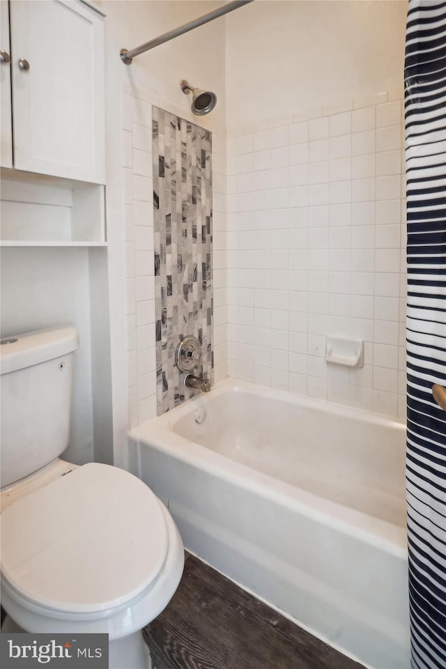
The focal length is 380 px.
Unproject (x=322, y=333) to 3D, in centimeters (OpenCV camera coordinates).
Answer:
(50, -1, 191)

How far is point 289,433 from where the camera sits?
6.55 feet

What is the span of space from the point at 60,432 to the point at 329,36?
2.02m

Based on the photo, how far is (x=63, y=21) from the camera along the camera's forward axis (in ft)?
3.89

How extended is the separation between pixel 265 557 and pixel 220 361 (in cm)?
111

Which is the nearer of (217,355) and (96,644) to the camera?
(96,644)

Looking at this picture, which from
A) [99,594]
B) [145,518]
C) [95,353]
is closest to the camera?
[99,594]

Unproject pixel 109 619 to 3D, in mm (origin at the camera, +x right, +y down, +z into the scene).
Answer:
(-251, 630, 842)

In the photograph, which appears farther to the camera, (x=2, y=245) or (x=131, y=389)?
(x=131, y=389)

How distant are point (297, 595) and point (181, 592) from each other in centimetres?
44

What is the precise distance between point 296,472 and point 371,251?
1136 mm

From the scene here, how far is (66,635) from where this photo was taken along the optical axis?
2.77 feet

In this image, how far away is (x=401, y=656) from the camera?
1.10 metres

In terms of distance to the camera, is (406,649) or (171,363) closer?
(406,649)

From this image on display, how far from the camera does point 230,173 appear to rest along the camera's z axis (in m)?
2.13

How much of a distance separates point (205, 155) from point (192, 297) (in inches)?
29.1

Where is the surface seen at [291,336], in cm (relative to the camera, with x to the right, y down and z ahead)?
(36, 1, 201)

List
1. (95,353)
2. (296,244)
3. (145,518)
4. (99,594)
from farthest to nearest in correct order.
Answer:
1. (296,244)
2. (95,353)
3. (145,518)
4. (99,594)

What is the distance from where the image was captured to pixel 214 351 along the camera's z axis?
2170mm

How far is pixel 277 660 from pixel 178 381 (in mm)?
1133

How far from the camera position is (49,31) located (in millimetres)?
1145

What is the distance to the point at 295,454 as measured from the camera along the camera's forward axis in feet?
6.48

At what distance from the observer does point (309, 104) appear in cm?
181
